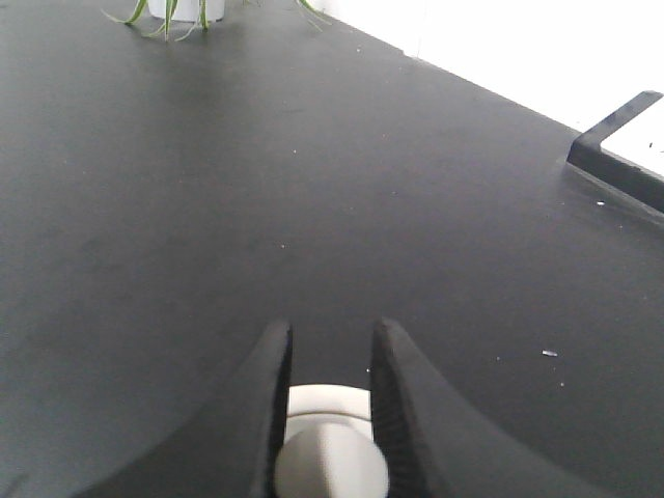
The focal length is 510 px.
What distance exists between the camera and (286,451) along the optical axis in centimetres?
9.2

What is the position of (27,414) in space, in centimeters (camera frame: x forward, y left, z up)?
(22.0, 12.9, -7.7)

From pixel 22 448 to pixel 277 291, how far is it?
0.145 m

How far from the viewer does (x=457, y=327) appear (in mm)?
296

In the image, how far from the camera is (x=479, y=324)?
300 millimetres

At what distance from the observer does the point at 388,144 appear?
530mm

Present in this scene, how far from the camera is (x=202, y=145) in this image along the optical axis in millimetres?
480

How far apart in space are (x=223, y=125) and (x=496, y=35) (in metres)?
0.413

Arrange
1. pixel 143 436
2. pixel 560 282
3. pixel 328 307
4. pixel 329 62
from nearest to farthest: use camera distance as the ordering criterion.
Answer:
pixel 143 436 < pixel 328 307 < pixel 560 282 < pixel 329 62

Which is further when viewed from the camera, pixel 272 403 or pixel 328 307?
pixel 328 307

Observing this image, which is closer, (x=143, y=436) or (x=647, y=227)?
(x=143, y=436)

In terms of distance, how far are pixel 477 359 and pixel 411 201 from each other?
0.178m

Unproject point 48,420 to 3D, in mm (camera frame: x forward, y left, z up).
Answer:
(219, 119, -80)

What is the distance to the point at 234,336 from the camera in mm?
272

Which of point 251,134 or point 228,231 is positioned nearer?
point 228,231

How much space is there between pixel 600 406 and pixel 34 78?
642 millimetres

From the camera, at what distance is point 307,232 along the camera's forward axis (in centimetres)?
36.9

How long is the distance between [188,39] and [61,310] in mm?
663

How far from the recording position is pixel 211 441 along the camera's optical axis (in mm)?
72

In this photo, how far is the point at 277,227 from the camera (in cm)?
37.0

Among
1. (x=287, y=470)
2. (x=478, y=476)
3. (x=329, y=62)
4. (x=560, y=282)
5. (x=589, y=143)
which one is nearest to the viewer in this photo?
(x=478, y=476)

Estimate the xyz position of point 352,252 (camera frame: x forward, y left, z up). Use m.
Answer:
(0.352, -0.014, -0.014)

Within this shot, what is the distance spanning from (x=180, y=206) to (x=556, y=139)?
434mm
